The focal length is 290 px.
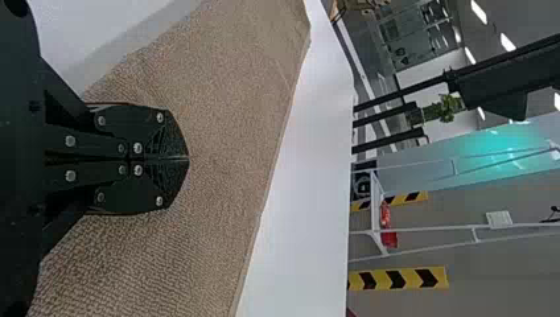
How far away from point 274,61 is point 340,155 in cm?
22.4

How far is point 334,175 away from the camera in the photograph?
0.490 metres

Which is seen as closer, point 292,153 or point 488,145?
point 292,153

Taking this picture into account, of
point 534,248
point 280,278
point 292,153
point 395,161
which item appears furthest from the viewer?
point 395,161

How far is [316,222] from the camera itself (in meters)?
0.384

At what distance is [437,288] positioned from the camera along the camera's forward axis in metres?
1.841

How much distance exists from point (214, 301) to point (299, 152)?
0.231 meters

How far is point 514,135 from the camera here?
2230 millimetres

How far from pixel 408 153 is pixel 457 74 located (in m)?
0.958

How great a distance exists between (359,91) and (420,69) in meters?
4.004

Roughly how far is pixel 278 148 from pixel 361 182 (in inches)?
95.00

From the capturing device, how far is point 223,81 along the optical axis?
29.2 cm

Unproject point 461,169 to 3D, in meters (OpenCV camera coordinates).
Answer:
(1.349, 0.095, 2.168)

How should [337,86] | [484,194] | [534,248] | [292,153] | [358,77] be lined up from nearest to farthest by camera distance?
[292,153], [337,86], [534,248], [484,194], [358,77]

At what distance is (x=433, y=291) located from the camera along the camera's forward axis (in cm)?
187.4

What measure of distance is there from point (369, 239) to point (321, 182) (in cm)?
189.8

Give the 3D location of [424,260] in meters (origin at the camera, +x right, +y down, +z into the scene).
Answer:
(0.916, 0.677, 1.861)

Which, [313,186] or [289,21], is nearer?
[313,186]

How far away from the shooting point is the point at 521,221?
5.743ft

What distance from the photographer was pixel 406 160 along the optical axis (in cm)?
257.9

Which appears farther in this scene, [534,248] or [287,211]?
[534,248]

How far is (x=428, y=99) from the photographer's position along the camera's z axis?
8.200 metres

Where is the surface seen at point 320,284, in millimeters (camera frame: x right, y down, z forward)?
(44, 155, 348)
